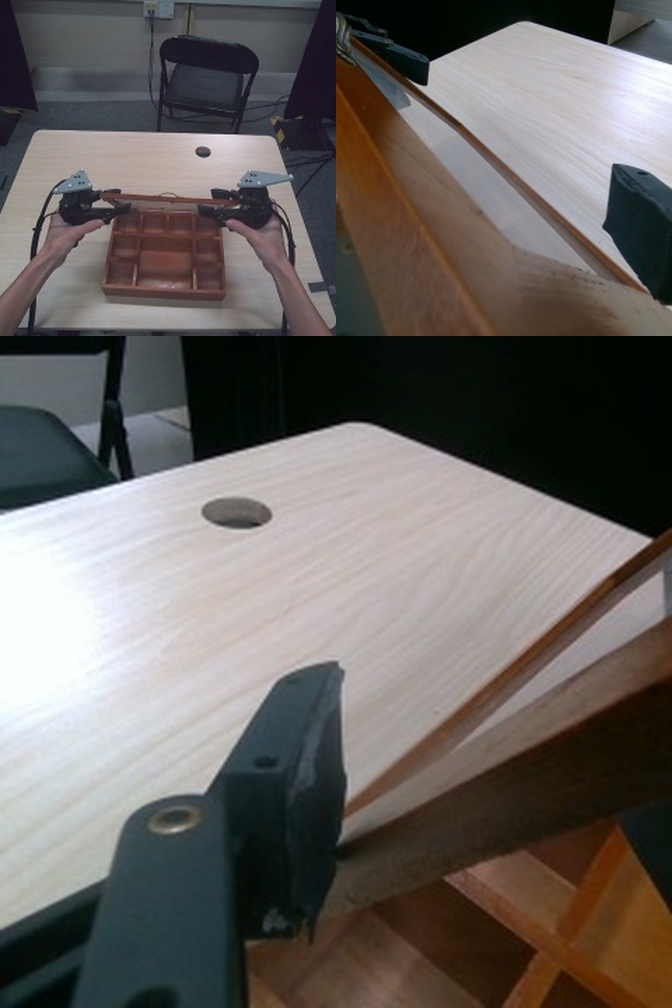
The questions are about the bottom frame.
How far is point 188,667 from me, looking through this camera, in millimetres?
Point 188,667 sits about 324 millimetres away.

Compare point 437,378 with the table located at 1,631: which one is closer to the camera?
Going with the table located at 1,631.

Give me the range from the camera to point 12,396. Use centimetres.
160.6 centimetres.

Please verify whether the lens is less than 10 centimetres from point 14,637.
No.

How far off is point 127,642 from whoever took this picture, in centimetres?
I'd say 33.5 centimetres.

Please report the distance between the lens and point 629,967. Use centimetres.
Somewhere near 21.1 centimetres.

